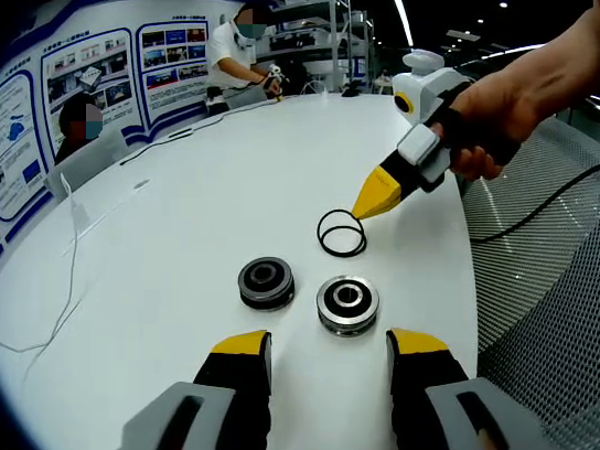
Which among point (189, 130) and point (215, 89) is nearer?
point (189, 130)

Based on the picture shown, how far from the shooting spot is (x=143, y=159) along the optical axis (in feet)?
2.166

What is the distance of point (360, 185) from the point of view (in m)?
0.307

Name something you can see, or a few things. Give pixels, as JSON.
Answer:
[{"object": "loose black rubber ring", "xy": [342, 233]}, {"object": "mesh chair", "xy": [585, 284]}]

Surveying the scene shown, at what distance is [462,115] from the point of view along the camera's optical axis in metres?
0.148

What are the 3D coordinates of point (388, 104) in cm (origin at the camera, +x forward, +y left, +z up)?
(96.0, -41.4, 58.7)

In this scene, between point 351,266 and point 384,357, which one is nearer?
point 384,357

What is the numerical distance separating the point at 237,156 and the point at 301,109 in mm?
573

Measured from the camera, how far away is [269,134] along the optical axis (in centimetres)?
59.6

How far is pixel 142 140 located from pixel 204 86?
39.84 inches

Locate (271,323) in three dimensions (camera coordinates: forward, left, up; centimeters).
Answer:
(15.9, 2.2, -7.2)

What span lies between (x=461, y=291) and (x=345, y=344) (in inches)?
4.11

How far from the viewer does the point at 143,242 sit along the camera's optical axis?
263 mm

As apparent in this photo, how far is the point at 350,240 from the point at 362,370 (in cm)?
12.5

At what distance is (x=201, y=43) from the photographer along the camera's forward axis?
1.919 m

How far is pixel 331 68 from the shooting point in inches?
87.43

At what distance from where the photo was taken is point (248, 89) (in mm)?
1432

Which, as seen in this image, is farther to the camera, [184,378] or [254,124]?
[254,124]
